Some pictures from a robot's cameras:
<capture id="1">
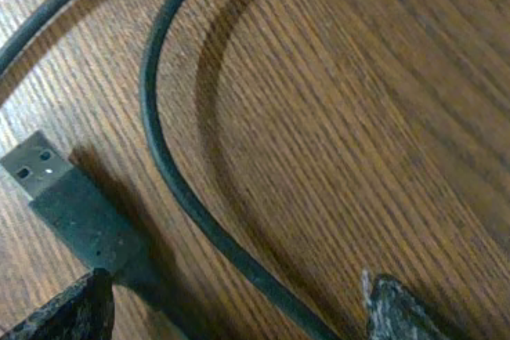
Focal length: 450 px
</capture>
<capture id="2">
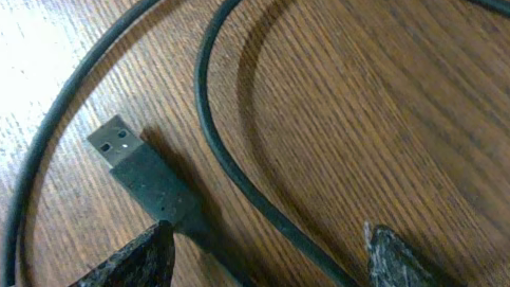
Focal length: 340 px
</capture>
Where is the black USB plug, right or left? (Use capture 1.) Left.
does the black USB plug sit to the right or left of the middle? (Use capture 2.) Left.
